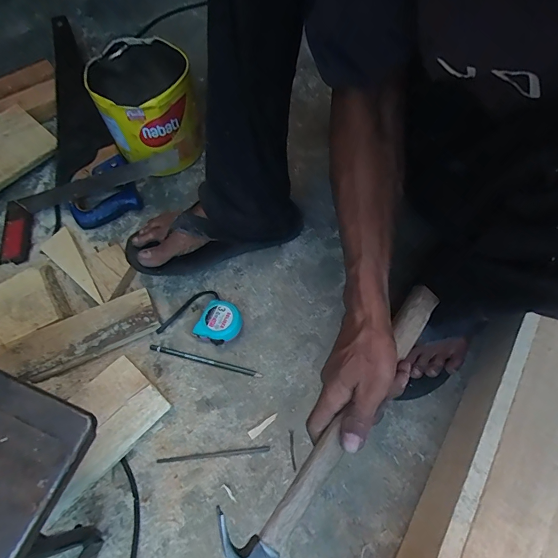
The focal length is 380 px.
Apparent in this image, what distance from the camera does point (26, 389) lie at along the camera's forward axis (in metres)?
0.278

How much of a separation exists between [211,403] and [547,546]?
0.386 metres

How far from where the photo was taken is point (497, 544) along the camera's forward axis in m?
0.363

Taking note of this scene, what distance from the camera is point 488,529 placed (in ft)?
1.206

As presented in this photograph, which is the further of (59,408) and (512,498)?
(512,498)

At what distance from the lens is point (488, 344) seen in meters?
0.499

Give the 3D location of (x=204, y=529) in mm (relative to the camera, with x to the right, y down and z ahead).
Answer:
(-87, 292, 444)

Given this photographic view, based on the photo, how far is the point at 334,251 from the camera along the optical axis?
2.018 feet

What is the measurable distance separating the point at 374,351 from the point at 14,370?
1.459 ft

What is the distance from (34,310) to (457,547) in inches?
22.59

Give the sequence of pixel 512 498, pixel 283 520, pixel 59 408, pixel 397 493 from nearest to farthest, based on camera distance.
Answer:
pixel 59 408
pixel 283 520
pixel 512 498
pixel 397 493

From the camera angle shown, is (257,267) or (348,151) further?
(257,267)

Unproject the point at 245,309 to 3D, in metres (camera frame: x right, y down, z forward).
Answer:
(-0.051, 0.045, 0.567)

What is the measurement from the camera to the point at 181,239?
0.527m

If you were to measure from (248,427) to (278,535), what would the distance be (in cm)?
17.6

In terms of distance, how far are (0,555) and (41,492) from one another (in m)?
0.037

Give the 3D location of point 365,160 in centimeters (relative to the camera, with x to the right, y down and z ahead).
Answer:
(8.2, -11.3, 36.2)

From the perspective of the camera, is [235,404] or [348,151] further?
[235,404]

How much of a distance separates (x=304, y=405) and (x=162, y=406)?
0.601 ft

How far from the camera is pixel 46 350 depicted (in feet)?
1.617

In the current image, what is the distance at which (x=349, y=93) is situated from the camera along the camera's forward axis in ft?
1.173

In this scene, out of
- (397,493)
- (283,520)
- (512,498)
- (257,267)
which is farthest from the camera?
(257,267)

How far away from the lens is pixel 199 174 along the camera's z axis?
26.43 inches
